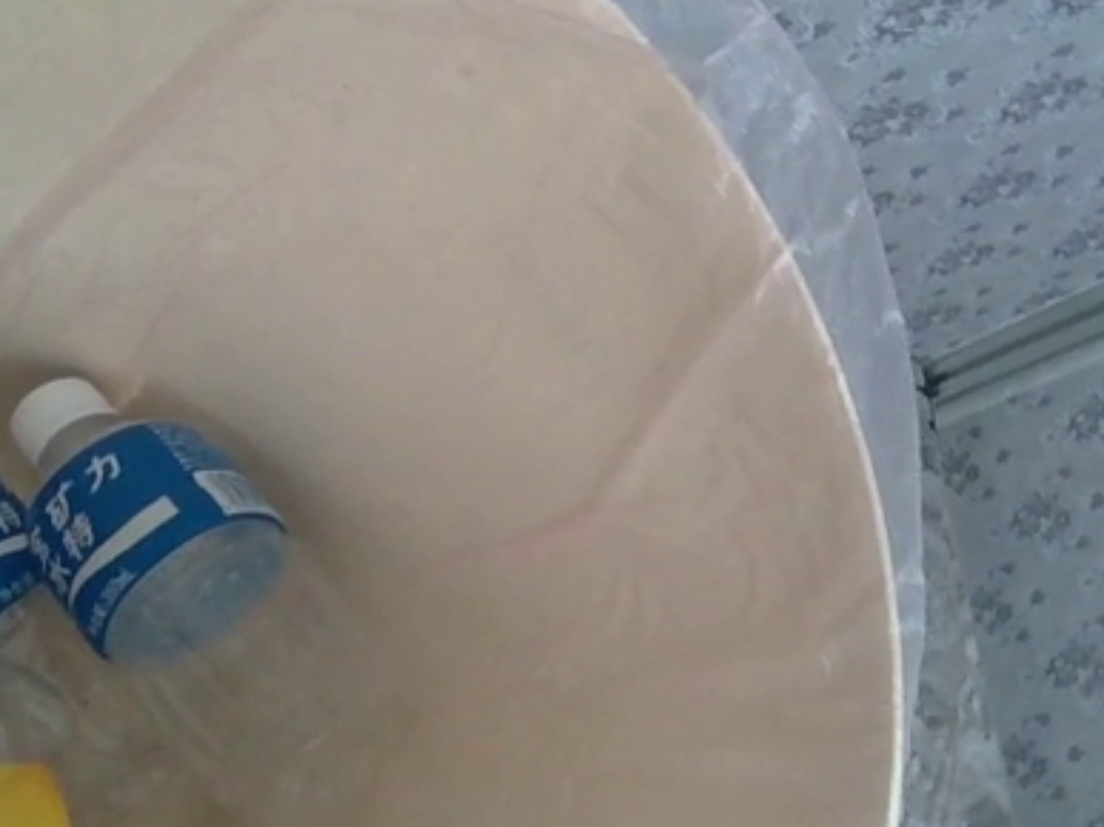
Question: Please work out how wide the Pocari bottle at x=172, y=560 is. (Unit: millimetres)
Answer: About 61 mm, judging by the image.

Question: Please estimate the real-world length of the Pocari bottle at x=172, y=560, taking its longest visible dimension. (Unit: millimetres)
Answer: I'd say 159 mm.

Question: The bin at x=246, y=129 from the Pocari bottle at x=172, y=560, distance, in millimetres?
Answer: About 123 mm apart.

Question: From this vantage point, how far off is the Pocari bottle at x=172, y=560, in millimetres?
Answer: Approximately 315 mm.

